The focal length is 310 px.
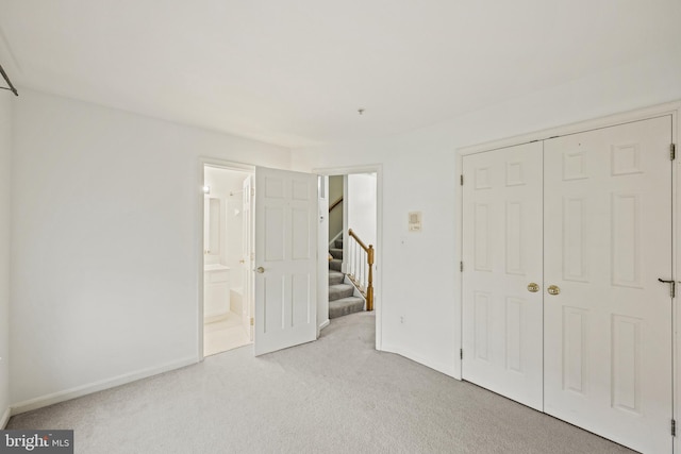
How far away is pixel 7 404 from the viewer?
7.32 ft

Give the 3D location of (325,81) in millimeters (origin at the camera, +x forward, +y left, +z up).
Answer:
(2193, 111, 1045)

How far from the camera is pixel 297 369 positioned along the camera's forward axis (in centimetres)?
301

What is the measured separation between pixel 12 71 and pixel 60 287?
159 cm

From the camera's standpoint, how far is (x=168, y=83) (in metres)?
2.23

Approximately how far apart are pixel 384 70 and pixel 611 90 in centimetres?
150

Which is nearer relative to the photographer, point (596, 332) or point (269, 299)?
point (596, 332)

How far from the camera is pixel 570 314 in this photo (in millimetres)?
2215

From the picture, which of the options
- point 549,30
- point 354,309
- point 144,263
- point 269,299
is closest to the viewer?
point 549,30

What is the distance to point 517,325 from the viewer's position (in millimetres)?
2492

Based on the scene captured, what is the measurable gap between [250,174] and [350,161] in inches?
48.6

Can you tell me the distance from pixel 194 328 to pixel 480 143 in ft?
10.9

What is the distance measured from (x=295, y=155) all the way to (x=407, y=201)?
5.38 ft

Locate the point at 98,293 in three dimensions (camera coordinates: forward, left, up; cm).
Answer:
(262, 207, -57)

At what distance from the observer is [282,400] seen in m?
2.46

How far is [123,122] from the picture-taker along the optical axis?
2742mm

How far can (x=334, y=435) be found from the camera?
2051 mm

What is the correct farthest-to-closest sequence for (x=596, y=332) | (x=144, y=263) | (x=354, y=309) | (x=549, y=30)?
(x=354, y=309), (x=144, y=263), (x=596, y=332), (x=549, y=30)

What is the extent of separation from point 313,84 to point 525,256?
2.13 m

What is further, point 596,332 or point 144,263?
point 144,263

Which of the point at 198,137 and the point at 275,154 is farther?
the point at 275,154

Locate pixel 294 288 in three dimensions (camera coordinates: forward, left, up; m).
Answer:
(3.65, 0.55, -0.74)

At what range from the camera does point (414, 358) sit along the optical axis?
3.25 m
